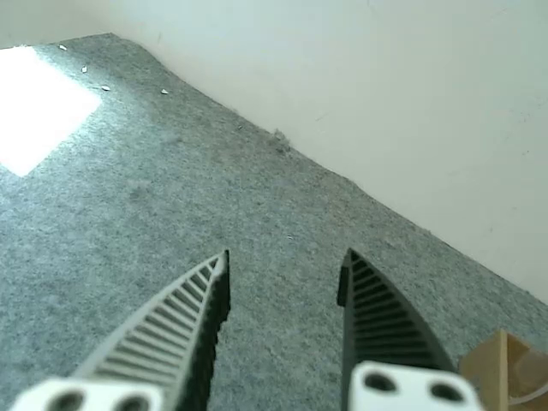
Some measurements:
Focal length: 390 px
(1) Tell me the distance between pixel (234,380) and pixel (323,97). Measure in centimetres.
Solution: I get 33.2 cm.
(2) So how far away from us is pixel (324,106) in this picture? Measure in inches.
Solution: Somewhere near 18.3 in.
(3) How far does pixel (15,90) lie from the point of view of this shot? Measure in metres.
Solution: Pixel (15,90) sits about 0.403 m away.
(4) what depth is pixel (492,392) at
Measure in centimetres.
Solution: Depth: 27.1 cm.
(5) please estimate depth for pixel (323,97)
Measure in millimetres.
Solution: That's 461 mm.
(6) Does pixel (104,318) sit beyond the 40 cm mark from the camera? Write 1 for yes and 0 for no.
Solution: 0
